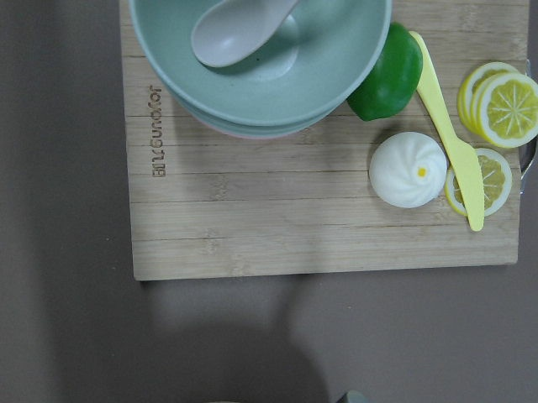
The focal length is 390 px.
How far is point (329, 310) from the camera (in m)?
0.350
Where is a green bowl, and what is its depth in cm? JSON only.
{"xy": [261, 50], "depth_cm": 25.2}
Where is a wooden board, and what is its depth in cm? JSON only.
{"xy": [252, 227], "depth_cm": 32.0}
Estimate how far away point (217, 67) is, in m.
0.245
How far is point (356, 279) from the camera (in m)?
0.349
